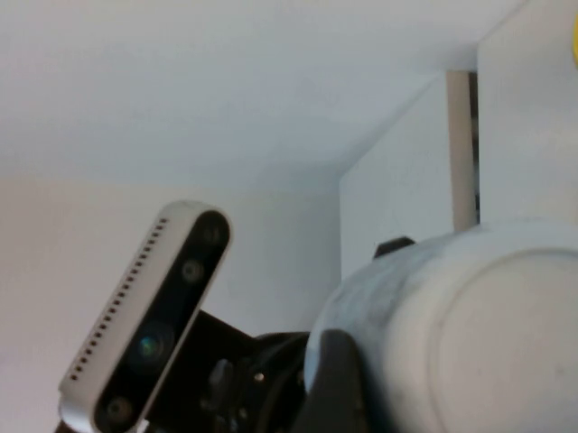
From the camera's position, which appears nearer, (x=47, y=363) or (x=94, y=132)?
(x=94, y=132)

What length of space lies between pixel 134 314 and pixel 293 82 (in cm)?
70.1

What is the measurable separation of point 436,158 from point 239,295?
0.903m

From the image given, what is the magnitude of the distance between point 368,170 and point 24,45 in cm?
69.6

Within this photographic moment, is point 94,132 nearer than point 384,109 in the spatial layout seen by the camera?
No

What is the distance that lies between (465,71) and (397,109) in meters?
0.170

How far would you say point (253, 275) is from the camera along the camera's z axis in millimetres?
1621

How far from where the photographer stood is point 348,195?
1.330m

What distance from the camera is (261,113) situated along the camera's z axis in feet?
3.230

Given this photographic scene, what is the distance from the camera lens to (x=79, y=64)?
791 mm

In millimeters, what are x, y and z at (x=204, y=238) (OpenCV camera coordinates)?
(-32, 4, 213)

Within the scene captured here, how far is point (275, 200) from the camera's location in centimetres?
166.5

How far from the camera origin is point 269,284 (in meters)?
1.635

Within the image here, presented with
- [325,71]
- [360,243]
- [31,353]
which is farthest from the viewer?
[31,353]

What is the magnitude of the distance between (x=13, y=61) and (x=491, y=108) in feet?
2.142

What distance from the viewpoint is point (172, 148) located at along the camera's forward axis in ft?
3.971

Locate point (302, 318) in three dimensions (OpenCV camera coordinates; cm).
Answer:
(4.4, 27.0, 162.9)

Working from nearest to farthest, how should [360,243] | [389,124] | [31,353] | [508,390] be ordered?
1. [508,390]
2. [389,124]
3. [360,243]
4. [31,353]

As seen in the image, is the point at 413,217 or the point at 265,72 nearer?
the point at 265,72

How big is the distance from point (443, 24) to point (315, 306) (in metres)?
1.093

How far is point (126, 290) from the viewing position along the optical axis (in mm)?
203

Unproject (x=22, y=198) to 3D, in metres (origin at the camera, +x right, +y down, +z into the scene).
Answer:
(-0.664, -0.074, 1.385)

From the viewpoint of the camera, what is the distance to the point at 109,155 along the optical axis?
1.285 metres
